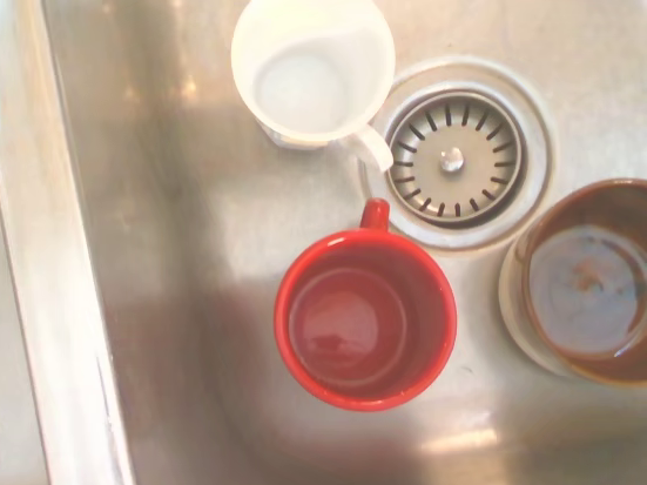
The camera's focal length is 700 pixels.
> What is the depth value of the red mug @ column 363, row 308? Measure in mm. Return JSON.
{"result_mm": 450}
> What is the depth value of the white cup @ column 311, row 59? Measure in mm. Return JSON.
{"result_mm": 421}
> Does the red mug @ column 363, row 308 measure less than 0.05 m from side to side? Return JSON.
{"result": false}
